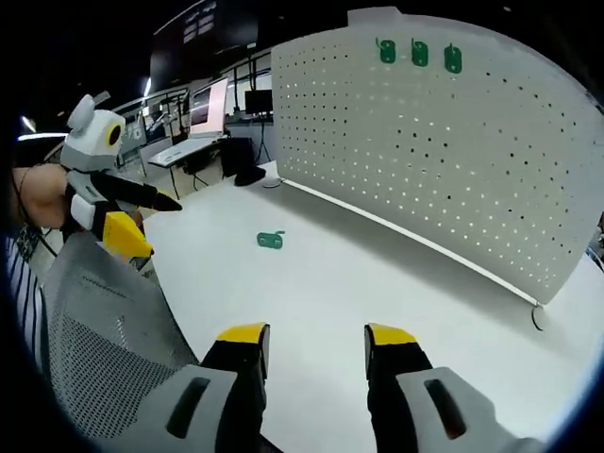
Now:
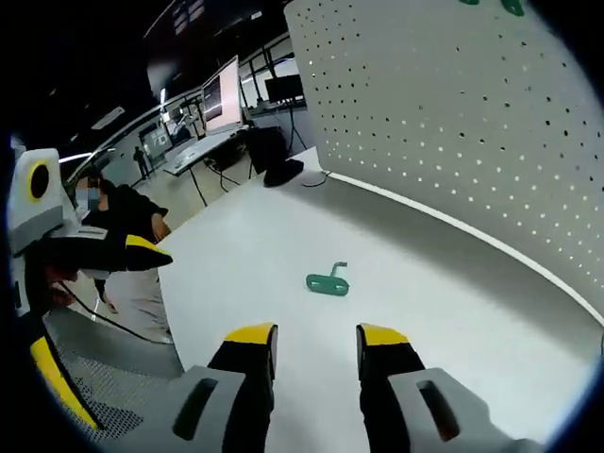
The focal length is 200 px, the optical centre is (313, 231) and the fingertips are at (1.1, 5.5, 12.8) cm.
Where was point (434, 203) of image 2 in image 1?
[367, 207]
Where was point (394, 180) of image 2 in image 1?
[333, 188]
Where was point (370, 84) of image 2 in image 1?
[327, 119]
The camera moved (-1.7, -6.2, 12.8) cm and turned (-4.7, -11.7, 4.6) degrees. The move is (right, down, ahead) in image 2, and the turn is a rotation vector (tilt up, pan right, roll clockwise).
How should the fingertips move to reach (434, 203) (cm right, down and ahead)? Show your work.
In image 1: (367, 207)
Lens distortion: too large to triangulate
Depth ~ 24.2 cm
Right of the camera ~ 16.9 cm
Down from the camera ~ -4.0 cm
Offset = (right, down, depth) - fingertips = (16.9, -4.0, 24.2) - (1.1, 5.5, 12.8) = (15.8, -9.5, 11.4) cm
Between the fingers? no
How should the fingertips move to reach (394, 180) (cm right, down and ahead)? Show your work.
In image 1: (333, 188)
Lens distortion: too large to triangulate
Depth ~ 27.9 cm
Right of the camera ~ 12.1 cm
Down from the camera ~ -7.8 cm
Offset = (right, down, depth) - fingertips = (12.1, -7.8, 27.9) - (1.1, 5.5, 12.8) = (11.0, -13.3, 15.1) cm
Between the fingers? no
